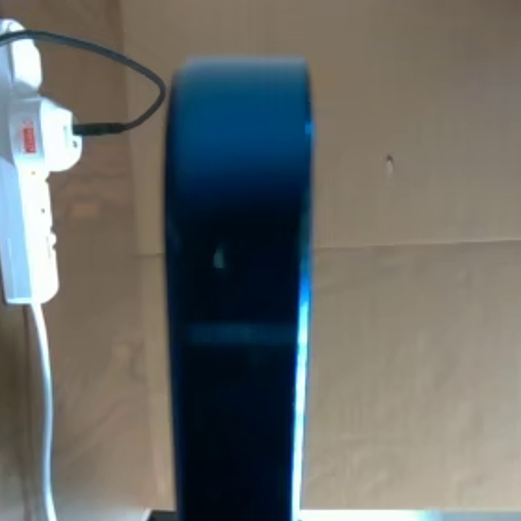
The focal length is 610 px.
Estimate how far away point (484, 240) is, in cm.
83.6
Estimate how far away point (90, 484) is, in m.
0.657
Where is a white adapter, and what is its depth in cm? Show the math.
Position in the image: (32, 146)
Endpoints: (19, 42), (52, 296)
Size in pixels = sqrt((52 - 19)**2 + (296 - 42)**2) = 256 px
Actual size ~ 18.9 cm
Distance from the camera = focal length * actual size / size in pixels = 610 * 18.9 / 256 = 45.0 cm
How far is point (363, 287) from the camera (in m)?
0.865
